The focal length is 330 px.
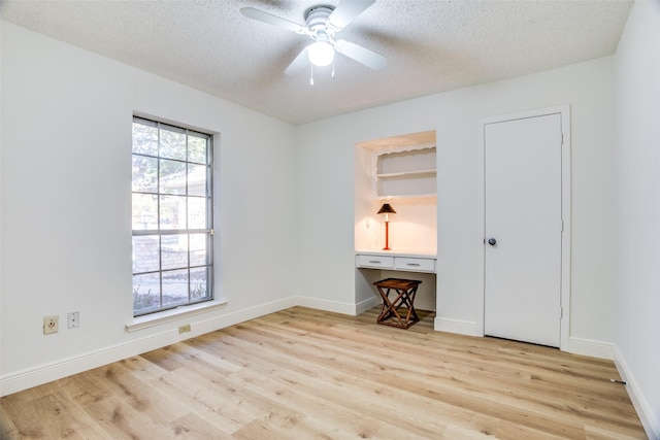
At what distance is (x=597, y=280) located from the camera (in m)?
2.62

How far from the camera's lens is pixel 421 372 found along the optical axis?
239cm

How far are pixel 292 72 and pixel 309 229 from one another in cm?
226

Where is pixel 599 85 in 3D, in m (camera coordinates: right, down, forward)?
(2.13, -1.07, 2.62)

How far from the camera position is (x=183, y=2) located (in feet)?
6.41

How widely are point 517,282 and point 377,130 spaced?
6.86ft

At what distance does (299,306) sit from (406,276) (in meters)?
1.43

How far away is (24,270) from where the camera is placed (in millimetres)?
2170

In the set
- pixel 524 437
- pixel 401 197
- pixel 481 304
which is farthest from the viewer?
pixel 401 197

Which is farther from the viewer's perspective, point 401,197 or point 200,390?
point 401,197

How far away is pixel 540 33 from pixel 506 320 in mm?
2306

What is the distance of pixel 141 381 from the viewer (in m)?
2.27

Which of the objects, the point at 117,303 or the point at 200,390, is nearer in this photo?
the point at 200,390

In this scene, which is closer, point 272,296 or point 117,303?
point 117,303

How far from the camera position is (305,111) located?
12.7 feet

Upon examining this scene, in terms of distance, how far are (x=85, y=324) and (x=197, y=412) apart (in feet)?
4.03

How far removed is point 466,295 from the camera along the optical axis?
3.19 metres

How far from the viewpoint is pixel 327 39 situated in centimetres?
212

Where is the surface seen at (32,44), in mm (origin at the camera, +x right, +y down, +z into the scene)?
(-1987, -1171, 2221)

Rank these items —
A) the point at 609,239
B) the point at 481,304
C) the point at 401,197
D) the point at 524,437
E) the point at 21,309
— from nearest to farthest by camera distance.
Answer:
1. the point at 524,437
2. the point at 21,309
3. the point at 609,239
4. the point at 481,304
5. the point at 401,197

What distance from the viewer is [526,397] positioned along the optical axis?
6.69 feet

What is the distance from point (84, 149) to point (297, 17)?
182cm

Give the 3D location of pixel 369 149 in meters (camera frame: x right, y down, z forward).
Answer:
(0.51, -0.89, 4.23)
